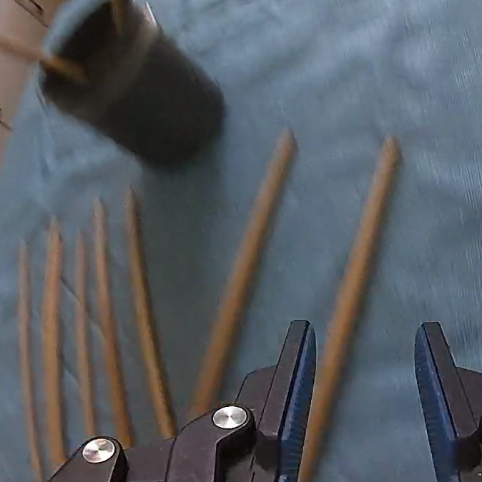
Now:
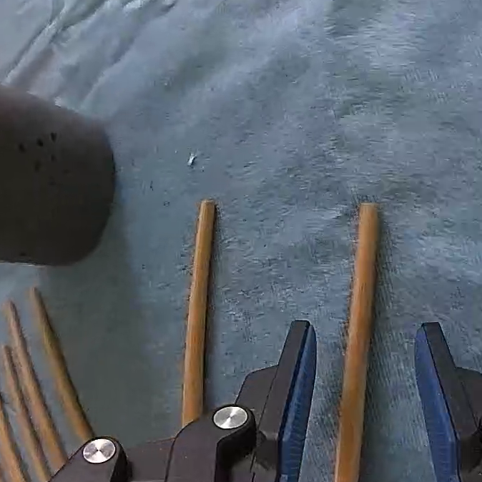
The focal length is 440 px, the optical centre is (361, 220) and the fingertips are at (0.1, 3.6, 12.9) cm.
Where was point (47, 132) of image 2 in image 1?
[185, 78]
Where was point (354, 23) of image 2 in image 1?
[401, 45]
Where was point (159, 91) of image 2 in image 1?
[264, 69]
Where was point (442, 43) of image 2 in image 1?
[456, 58]
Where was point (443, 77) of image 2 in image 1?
[451, 76]
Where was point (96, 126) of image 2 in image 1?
[213, 84]
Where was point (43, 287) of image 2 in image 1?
[137, 190]
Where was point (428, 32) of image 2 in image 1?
[447, 52]
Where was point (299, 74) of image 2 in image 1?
[362, 69]
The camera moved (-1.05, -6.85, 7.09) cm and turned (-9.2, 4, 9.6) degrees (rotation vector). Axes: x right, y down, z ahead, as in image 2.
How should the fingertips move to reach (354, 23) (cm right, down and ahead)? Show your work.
In image 1: (401, 45)
Lens distortion: too large to triangulate
Depth by eye ~ 14.7 cm
Right of the camera ~ -0.3 cm
Down from the camera ~ -7.1 cm
Offset = (right, down, depth) - fingertips = (-0.3, -7.1, 14.7) - (0.1, 3.6, 12.9) = (-0.4, -10.7, 1.8) cm
If I closed now, would that point be between the fingertips? no
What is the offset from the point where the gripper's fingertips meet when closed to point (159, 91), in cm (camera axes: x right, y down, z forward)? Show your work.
In image 1: (264, 69)
Lens distortion: noticeable, but triangulation still works here
Corrected for the turn = (264, 69) rotated by (9.2, -4, -9.6) degrees = (191, 4)
Parallax in y = 4 - 91 = -87 px
Pixels from centre = 4 - 220 = -216 px
Depth = (focal length * move down - pixels from centre * move ahead) / parallax = (440 * (-6.85) - (-216) * 7.09) / (-87) = (-3014 - (-1531.44)) / (-87) = -1482.56 / (-87) = 17.0 cm
Right of the camera ~ -8.8 cm
Down from the camera ~ -5.6 cm
Offset = (right, down, depth) - fingertips = (-8.8, -5.6, 17.0) - (0.1, 3.6, 12.9) = (-8.9, -9.2, 4.1) cm
If I closed now, would that point be between the fingertips? no
